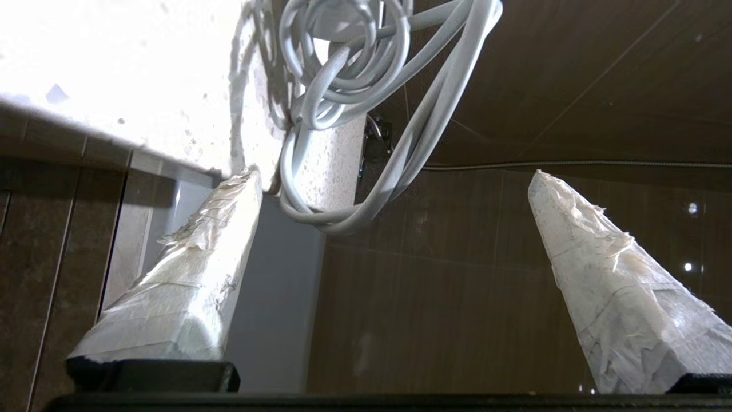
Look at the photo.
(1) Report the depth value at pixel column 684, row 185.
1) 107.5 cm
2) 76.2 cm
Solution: 1) 107.5 cm
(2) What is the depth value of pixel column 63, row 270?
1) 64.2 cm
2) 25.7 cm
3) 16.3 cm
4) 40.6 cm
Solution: 4) 40.6 cm
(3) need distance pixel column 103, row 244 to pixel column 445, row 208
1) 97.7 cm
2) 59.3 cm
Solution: 1) 97.7 cm
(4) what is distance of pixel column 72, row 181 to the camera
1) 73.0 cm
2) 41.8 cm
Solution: 2) 41.8 cm
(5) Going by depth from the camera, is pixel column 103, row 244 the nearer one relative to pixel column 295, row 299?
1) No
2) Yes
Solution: 2) Yes
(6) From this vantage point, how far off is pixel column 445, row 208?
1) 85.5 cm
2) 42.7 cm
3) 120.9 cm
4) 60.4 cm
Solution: 3) 120.9 cm
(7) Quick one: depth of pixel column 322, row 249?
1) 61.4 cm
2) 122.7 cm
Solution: 2) 122.7 cm
